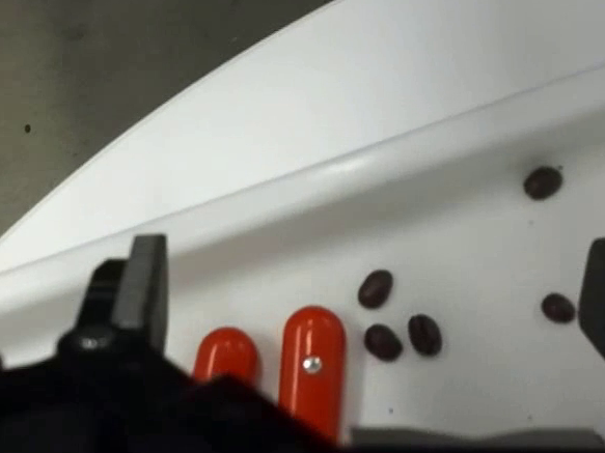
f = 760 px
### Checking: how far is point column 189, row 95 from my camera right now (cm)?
Approximately 24.7 centimeters.

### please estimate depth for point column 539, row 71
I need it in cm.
Approximately 24.2 centimeters.

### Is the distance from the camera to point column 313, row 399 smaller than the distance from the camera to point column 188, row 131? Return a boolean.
True

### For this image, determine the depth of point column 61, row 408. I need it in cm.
Approximately 11.1 centimeters.

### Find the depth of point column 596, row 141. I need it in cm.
Approximately 22.4 centimeters.

